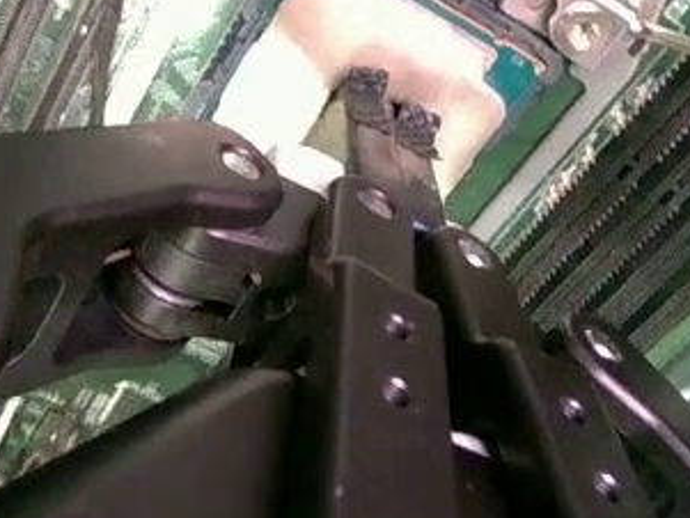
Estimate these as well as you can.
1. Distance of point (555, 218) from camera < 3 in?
no
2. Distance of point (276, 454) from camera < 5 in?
yes
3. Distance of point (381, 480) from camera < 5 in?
yes
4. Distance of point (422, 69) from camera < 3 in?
no
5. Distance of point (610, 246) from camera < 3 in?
no
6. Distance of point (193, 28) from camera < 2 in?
no
